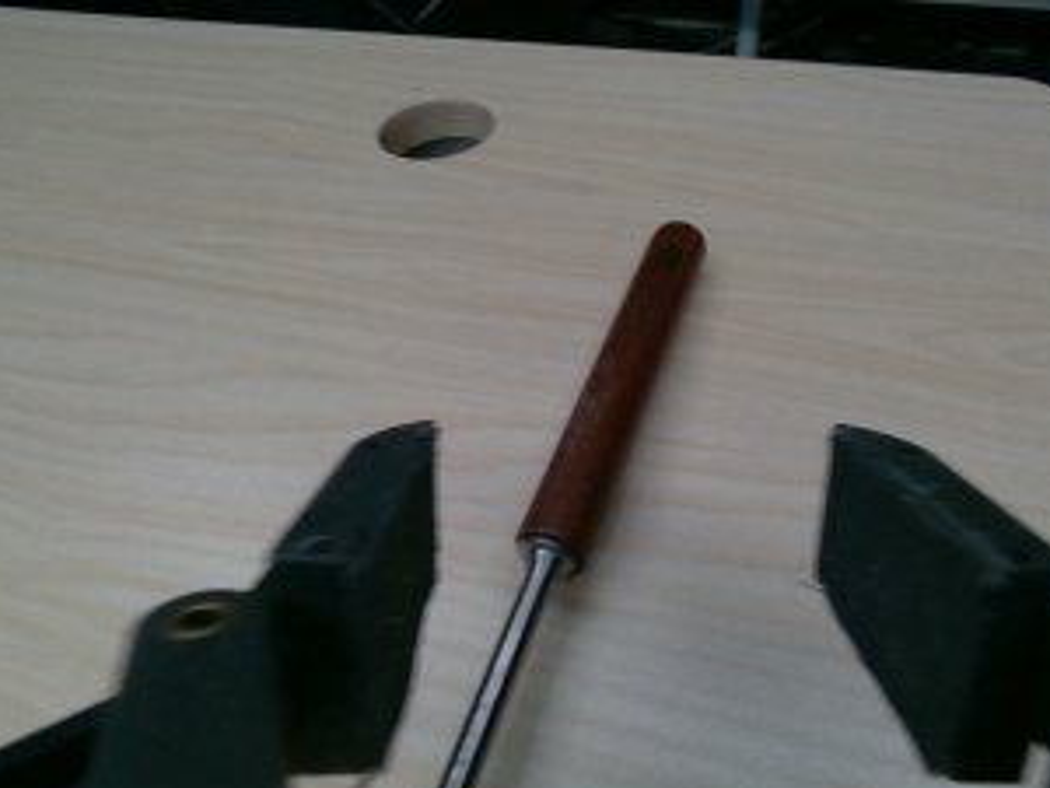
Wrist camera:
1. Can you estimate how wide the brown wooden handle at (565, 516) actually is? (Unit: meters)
Roughly 0.014 meters
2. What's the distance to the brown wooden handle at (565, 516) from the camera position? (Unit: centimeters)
Roughly 16.7 centimeters
